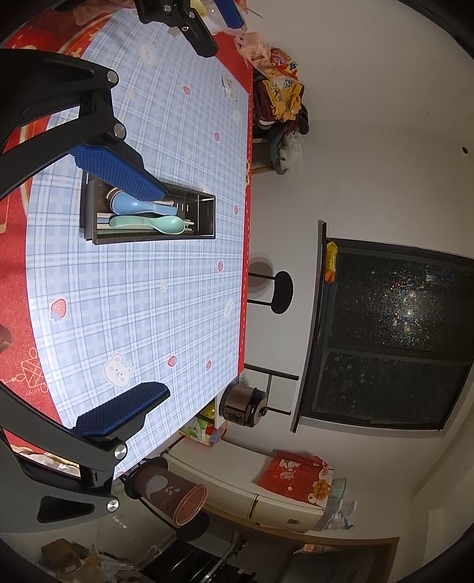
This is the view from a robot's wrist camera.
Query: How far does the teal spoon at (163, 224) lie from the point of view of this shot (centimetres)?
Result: Roughly 35.9cm.
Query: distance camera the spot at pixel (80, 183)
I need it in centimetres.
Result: Roughly 22.8cm.
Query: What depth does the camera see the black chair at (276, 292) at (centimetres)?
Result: Roughly 126.6cm.
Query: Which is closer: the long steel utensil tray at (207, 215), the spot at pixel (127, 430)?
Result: The spot at pixel (127, 430).
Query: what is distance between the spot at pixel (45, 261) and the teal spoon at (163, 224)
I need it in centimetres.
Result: Roughly 20.7cm.
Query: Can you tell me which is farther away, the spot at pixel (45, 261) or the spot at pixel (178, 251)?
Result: The spot at pixel (178, 251).
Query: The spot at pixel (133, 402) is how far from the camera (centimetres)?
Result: Roughly 8.1cm.
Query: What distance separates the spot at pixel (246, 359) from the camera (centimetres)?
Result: Roughly 164.6cm.
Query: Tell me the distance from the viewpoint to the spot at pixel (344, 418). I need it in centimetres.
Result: Roughly 145.5cm.
